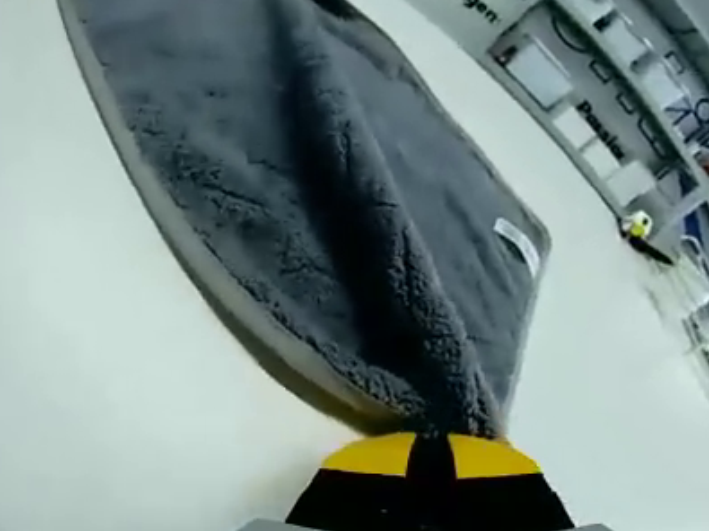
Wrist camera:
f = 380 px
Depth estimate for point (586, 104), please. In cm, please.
Its depth is about 208.2cm.
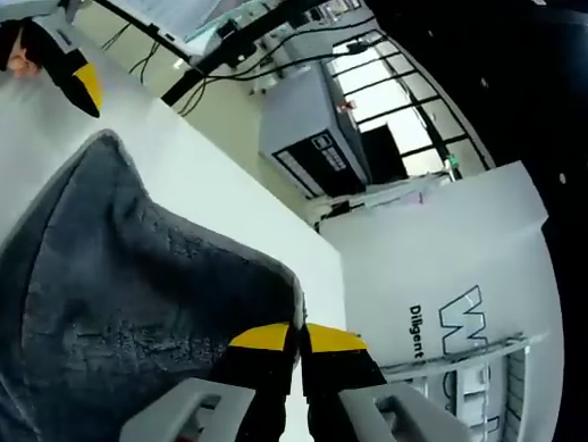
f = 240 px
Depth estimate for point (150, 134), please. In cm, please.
Its depth is about 28.5cm.
